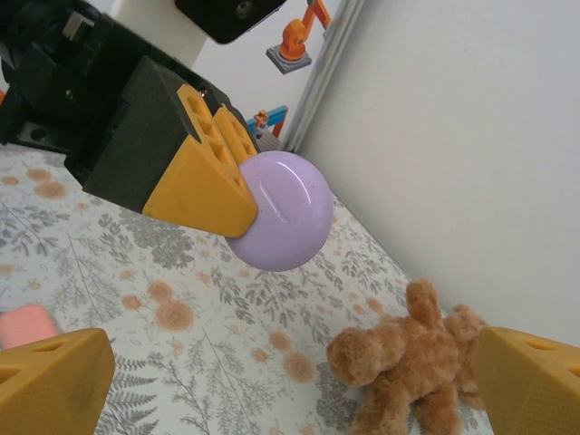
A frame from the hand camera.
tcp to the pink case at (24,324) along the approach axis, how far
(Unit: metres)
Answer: That'd be 0.208 meters.
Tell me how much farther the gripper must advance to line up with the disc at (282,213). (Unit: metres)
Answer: About 0.058 meters.
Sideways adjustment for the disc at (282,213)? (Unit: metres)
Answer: For the disc at (282,213): 0.004 meters to the left.
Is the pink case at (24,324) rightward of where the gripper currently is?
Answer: no
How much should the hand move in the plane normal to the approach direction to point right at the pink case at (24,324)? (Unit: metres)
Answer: The sideways and vertical offset from the gripper's axis to the pink case at (24,324) is 0.274 meters to the left and 0.188 meters down.
